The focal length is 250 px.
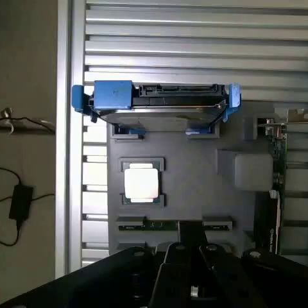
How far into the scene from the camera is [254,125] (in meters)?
0.281

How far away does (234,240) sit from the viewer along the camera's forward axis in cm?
32.1

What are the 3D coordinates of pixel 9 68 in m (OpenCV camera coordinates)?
(-0.665, -0.396, 1.208)

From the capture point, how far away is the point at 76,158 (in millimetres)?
346

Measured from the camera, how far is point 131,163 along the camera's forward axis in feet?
1.053

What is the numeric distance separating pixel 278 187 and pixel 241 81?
0.149 metres

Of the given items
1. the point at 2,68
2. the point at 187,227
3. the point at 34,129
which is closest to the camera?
the point at 187,227

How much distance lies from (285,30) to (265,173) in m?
0.235

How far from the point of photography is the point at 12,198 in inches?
48.57

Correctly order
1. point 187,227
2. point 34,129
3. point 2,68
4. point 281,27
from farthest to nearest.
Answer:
point 2,68 → point 34,129 → point 281,27 → point 187,227

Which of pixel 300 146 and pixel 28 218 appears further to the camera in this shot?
pixel 28 218

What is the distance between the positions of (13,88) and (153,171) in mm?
1152

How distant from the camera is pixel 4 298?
1266 mm

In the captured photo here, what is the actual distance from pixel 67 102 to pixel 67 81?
0.089 feet

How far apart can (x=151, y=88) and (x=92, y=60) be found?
0.647ft

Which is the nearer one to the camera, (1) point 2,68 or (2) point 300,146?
(2) point 300,146

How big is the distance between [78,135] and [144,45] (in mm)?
148

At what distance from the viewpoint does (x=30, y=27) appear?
1.192 m

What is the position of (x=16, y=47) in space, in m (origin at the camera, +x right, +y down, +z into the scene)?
(-0.633, -0.490, 1.202)

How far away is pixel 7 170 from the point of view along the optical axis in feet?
4.051

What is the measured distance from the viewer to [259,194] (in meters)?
0.280

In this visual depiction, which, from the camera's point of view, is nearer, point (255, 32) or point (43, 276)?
point (255, 32)

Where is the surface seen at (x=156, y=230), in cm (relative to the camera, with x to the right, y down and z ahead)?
(0.4, 10.0, 32.8)
